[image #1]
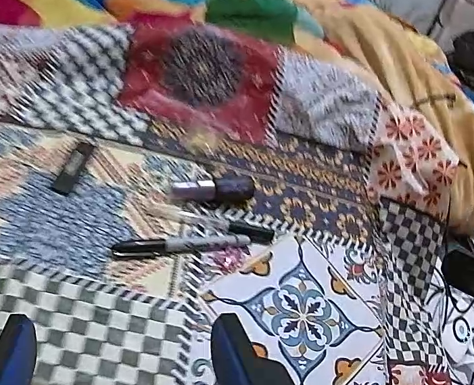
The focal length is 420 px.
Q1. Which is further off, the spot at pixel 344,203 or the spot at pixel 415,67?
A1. The spot at pixel 415,67.

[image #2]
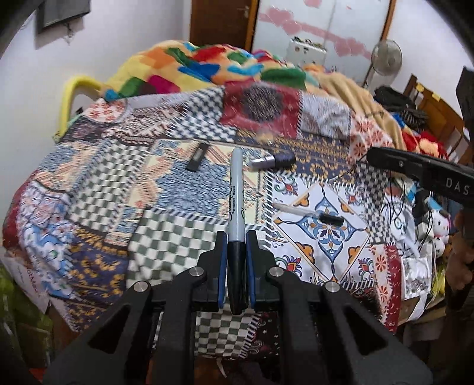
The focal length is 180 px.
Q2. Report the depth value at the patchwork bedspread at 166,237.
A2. 23.5 centimeters.

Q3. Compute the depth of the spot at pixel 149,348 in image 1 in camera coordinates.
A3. 29.9 centimeters.

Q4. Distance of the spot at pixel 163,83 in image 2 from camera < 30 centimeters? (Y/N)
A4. N.

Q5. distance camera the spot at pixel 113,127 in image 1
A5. 45.2 centimeters.

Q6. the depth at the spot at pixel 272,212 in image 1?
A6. 44.6 centimeters.

